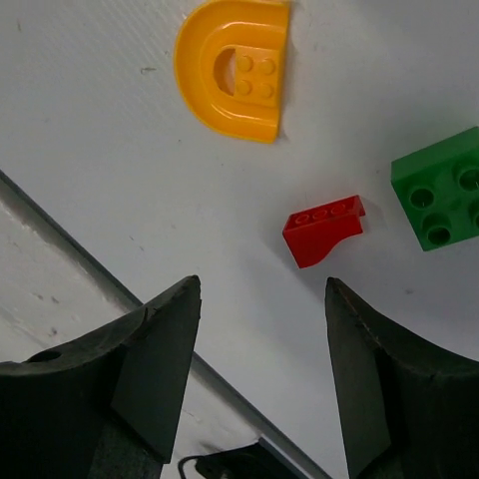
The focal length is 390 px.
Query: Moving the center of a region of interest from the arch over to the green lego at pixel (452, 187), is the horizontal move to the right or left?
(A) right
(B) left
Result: (A)
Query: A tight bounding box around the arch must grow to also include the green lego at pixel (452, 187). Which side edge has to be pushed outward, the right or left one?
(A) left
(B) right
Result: (B)
